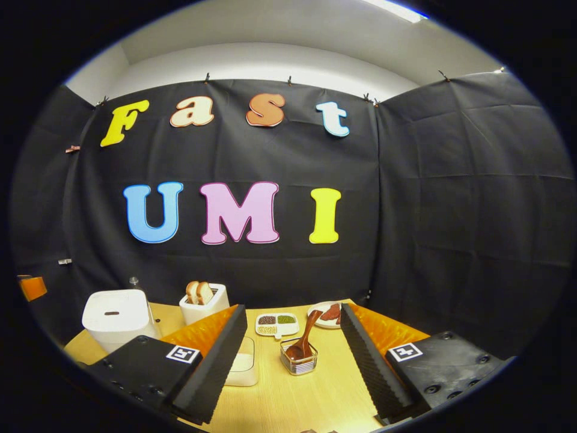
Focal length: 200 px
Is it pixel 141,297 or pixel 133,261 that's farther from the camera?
Pixel 133,261.

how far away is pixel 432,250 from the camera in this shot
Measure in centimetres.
73.9 cm.

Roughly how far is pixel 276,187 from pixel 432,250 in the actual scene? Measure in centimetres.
86.0 cm.

